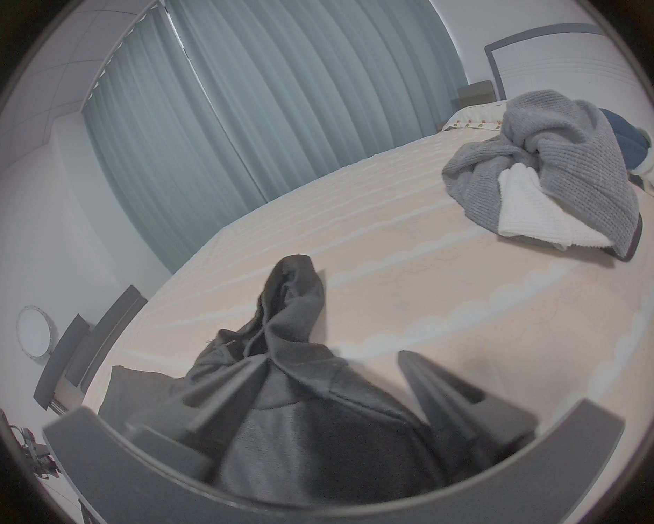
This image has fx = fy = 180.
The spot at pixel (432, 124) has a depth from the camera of 96.3 cm.
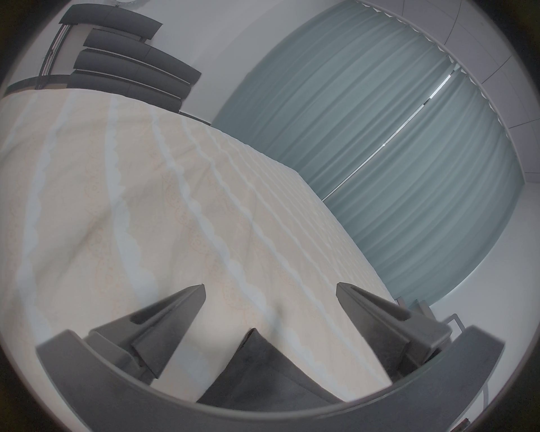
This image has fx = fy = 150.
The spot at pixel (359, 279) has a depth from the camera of 40.4 cm.
